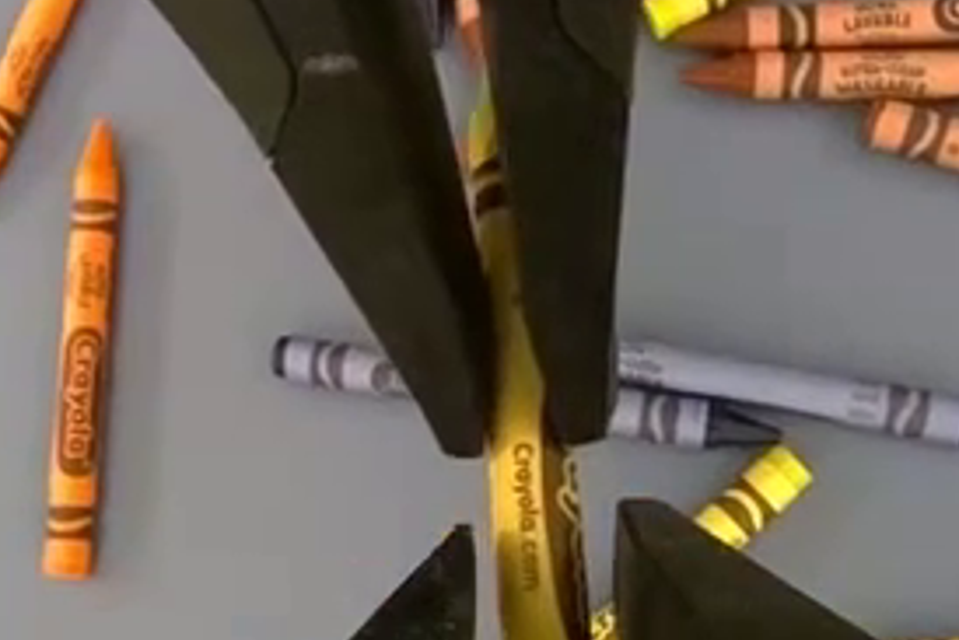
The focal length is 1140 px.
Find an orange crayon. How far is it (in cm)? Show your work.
Pixel: (92, 246)
Opposite edges: (67, 579), (102, 118)
Apparent size = √((102 - 67)² + (579 - 118)²) = 462 px
Physical size ≈ 9.1 cm
Distance = focal length · physical size / apparent size = 1140 · 9.1 / 462 = 22.5 cm
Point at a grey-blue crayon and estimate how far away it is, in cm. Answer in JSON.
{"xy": [659, 417], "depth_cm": 19.8}
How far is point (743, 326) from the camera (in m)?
0.201
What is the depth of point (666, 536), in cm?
9.7
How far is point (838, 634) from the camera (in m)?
0.077
